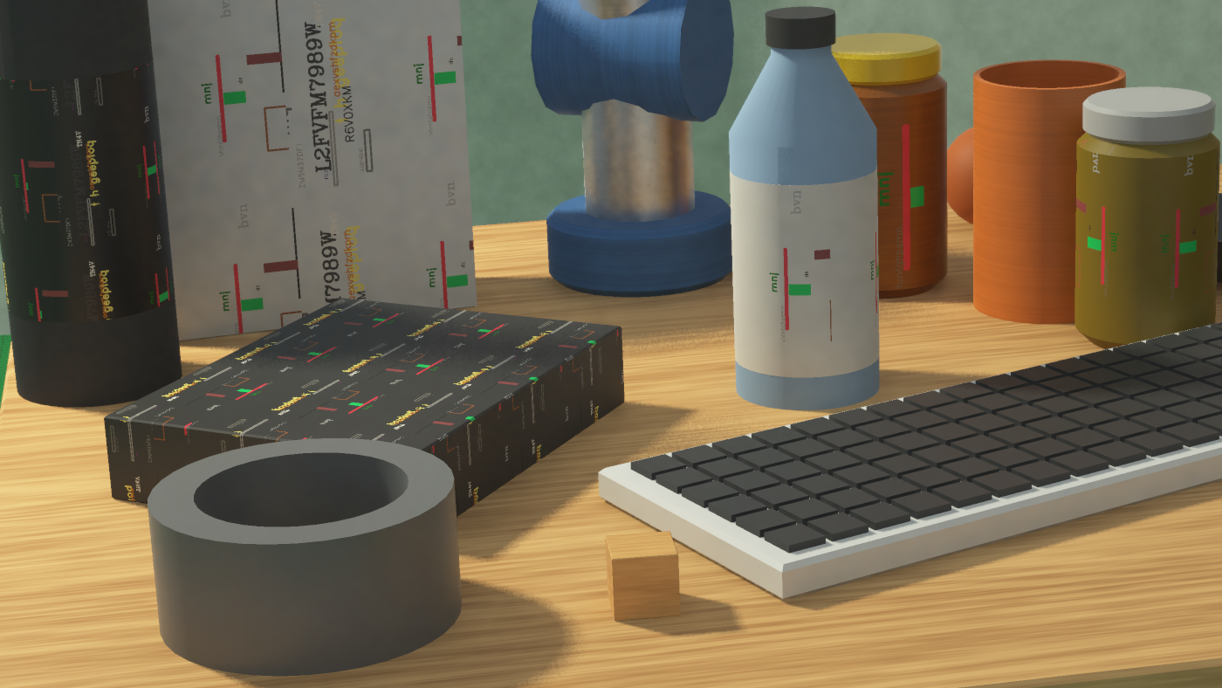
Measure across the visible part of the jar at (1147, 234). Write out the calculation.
Physical size ≈ 11.5 cm
Edge pixels: (1146, 338), (1149, 87)
Size in the image = √((1149 - 1146)² + (338 - 87)²) = 251 px
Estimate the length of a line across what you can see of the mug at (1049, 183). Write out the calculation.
Physical size ≈ 13.3 cm
Edge pixels: (1049, 59), (1049, 323)
Size in the image = 323 - 59 = 264 px
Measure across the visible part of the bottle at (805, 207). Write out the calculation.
Physical size ≈ 6.3 cm
Edge pixels: (731, 209), (877, 207)
Size in the image = √((877 - 731)² + (209 - 207)²) = 146 px
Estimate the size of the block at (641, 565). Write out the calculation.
Physical size ≈ 3.0 cm
Edge pixels: (639, 534), (646, 617)
Size in the image = √((646 - 639)² + (617 - 534)²) = 83 px
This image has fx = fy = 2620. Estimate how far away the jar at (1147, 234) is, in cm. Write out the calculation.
Distance = focal length · physical size / size in the image = 2620 · 11.5 / 251 = 120.0 cm
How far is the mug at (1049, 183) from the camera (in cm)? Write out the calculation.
Distance = focal length · physical size / size in the image = 2620 · 13.3 / 264 = 132.0 cm
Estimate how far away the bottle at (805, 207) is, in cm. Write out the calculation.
Distance = focal length · physical size / size in the image = 2620 · 6.3 / 146 = 113.1 cm
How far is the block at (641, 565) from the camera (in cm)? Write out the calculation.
Distance = focal length · physical size / size in the image = 2620 · 3.0 / 83 = 94.7 cm
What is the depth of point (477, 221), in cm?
456.4
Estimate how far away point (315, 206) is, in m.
1.276
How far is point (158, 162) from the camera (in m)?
1.184
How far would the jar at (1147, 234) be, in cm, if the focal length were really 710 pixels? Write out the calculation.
Distance = focal length · physical size / size in the image = 710 · 11.5 / 251 = 32.5 cm
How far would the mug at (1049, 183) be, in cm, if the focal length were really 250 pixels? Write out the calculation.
Distance = focal length · physical size / size in the image = 250 · 13.3 / 264 = 12.6 cm
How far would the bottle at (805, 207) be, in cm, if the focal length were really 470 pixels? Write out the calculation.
Distance = focal length · physical size / size in the image = 470 · 6.3 / 146 = 20.3 cm
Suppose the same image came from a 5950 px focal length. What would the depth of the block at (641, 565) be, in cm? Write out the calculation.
Distance = focal length · physical size / size in the image = 5950 · 3.0 / 83 = 215.1 cm
